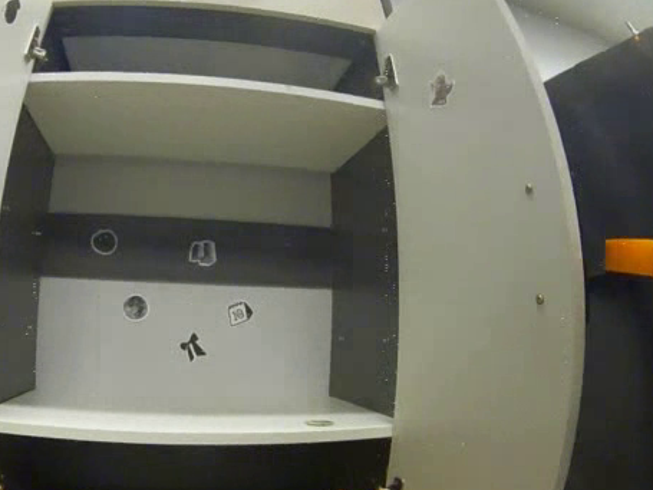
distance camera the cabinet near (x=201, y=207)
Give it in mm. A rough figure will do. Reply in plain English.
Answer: Looks like 713 millimeters.
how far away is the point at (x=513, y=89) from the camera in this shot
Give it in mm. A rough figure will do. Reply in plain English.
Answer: Roughly 362 millimeters.
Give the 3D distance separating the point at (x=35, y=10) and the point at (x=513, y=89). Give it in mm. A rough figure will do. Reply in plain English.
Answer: Around 520 millimeters, point to point.
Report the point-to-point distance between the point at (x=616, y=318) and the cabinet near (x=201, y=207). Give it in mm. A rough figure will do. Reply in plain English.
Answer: 847 millimeters or so.
